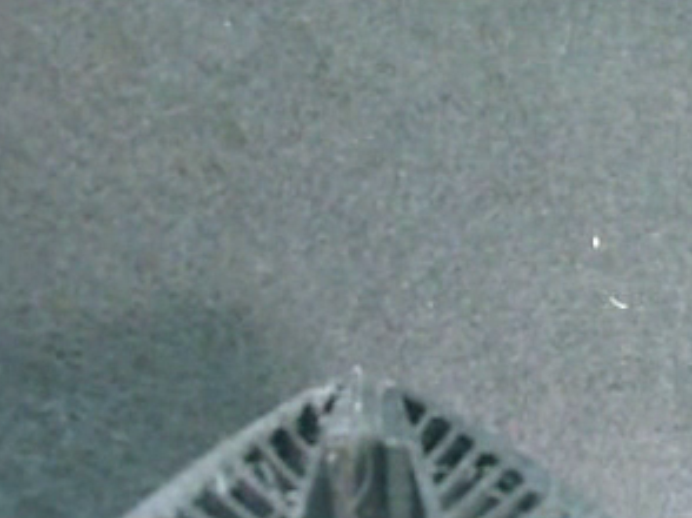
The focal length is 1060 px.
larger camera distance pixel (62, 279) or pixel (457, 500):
Pixel (62, 279).
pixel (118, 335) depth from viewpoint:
16 cm.
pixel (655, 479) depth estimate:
16 cm.
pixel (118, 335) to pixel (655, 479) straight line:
8 cm.
